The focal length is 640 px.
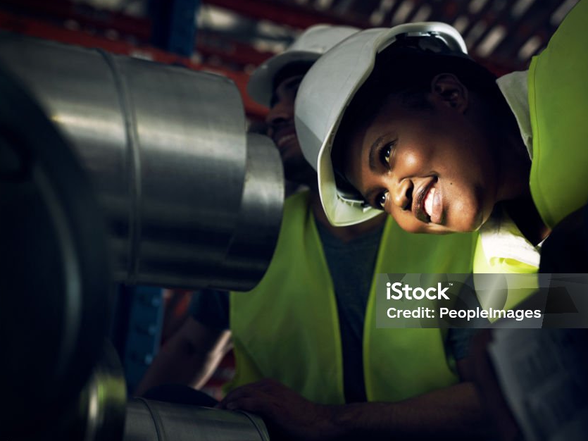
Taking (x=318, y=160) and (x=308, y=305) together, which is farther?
(x=308, y=305)

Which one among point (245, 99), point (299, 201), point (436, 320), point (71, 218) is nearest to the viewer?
point (71, 218)

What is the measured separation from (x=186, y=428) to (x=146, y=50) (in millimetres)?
1160

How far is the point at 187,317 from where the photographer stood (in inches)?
53.6

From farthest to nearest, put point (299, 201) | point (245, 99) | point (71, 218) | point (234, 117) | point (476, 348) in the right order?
point (245, 99) > point (299, 201) > point (234, 117) > point (476, 348) > point (71, 218)

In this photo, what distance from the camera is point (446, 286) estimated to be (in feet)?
3.22

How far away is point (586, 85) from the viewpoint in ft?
1.89

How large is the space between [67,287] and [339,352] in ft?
2.44

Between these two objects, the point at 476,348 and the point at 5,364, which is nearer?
the point at 5,364

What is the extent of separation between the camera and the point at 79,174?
0.33m

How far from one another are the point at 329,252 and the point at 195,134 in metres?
0.63

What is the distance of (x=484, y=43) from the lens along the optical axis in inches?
84.8

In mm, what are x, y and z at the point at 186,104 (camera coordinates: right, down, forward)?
(-86, -94, 518)

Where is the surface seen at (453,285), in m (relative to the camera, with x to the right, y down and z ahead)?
(0.24, 0.10, 0.97)

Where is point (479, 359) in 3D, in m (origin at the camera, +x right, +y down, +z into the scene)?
(0.12, 0.09, 0.40)

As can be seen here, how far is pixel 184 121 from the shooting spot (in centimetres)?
51

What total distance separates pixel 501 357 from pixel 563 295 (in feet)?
0.35

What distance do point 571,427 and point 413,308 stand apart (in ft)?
1.91

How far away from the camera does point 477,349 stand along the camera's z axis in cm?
41

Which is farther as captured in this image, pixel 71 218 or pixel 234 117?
pixel 234 117

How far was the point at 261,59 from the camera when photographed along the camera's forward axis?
6.47 feet

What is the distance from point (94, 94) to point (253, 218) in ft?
0.54

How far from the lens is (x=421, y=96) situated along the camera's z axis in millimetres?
836
